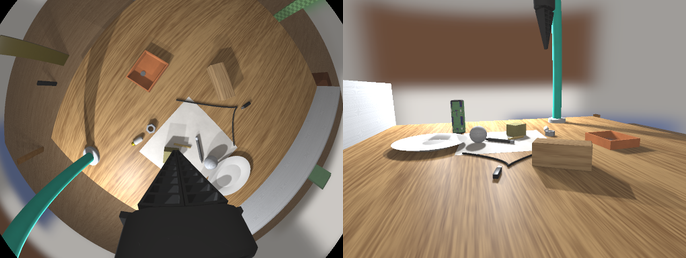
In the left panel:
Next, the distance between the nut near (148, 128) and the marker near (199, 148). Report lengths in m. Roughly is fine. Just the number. 0.21
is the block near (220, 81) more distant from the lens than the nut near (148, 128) nope
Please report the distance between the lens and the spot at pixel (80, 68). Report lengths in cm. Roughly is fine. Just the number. 41
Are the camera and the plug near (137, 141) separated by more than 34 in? nope
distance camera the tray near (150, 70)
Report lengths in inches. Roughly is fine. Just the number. 16
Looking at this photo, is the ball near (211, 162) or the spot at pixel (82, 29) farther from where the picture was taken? spot at pixel (82, 29)
